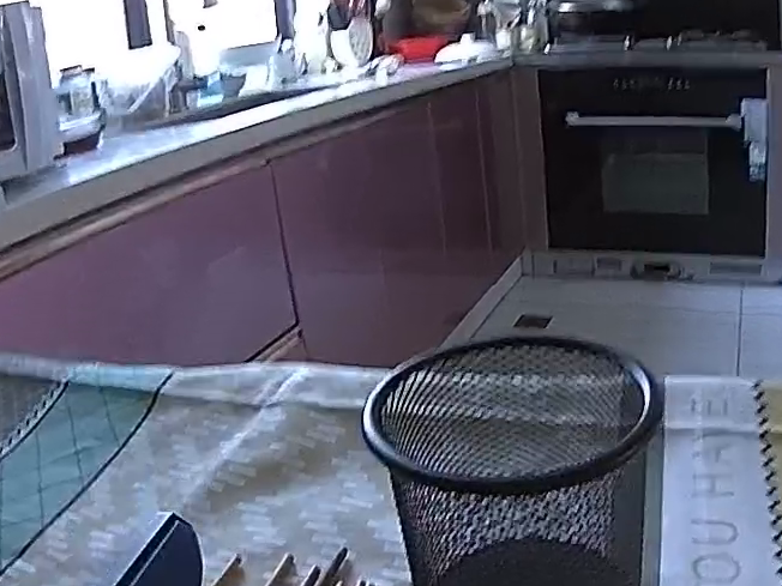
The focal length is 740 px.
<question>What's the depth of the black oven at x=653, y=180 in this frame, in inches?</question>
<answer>93.2 inches.</answer>
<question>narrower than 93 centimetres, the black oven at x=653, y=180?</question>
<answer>Yep.</answer>
